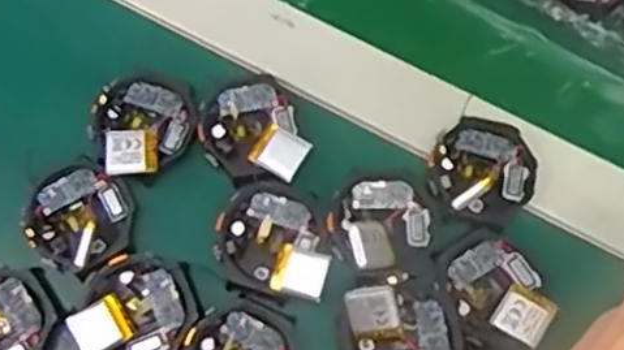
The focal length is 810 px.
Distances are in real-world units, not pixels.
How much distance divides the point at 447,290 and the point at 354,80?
4.36 inches

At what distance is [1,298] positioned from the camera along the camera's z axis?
1.186 ft

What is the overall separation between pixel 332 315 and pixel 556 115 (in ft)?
0.51

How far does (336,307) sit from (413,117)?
9.8 cm

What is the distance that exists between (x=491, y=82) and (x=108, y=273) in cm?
21.1

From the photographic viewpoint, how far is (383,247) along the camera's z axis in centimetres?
36.8

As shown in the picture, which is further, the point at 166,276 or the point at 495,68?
the point at 495,68

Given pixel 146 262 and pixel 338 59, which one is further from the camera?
pixel 338 59

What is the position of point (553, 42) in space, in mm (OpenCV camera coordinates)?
(125, -69, 426)

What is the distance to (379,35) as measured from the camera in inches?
16.69

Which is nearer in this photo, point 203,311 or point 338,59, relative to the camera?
point 203,311

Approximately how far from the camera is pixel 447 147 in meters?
0.39

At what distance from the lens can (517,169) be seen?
0.39 metres

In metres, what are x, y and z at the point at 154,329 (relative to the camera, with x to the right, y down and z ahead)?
(-0.070, 0.069, 0.362)

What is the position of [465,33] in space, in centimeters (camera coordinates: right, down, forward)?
(8.0, -7.4, 42.6)

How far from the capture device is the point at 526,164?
39.0cm

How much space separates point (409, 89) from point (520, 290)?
0.352 ft

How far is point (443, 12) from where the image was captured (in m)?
0.43

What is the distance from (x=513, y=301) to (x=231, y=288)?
12.6 centimetres

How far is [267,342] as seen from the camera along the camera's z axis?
14.05 inches

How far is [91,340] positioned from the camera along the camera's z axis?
0.35 m
